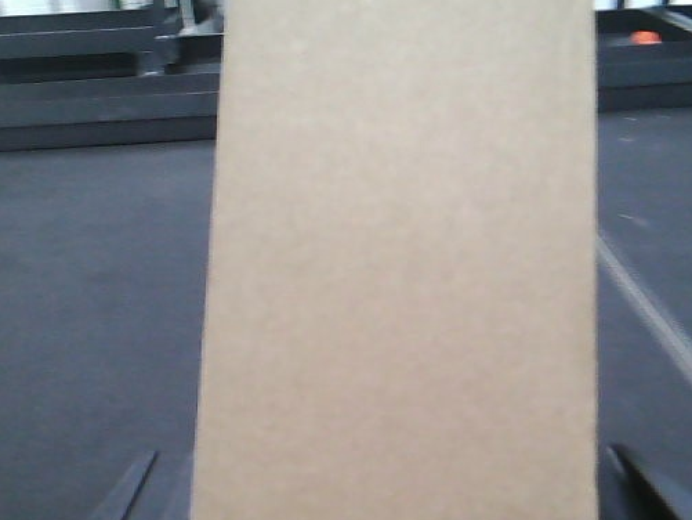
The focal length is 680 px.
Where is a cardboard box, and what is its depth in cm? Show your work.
Pixel: (402, 331)
Endpoints: (205, 329), (596, 329)
Apparent size = 596 - 205 = 391 px
Real size ≈ 5.0 cm
Distance from the camera = focal length · real size / apparent size = 680 · 5.0 / 391 = 8.7 cm
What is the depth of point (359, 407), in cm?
8.5
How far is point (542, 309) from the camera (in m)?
0.085
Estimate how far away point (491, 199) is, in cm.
8.5
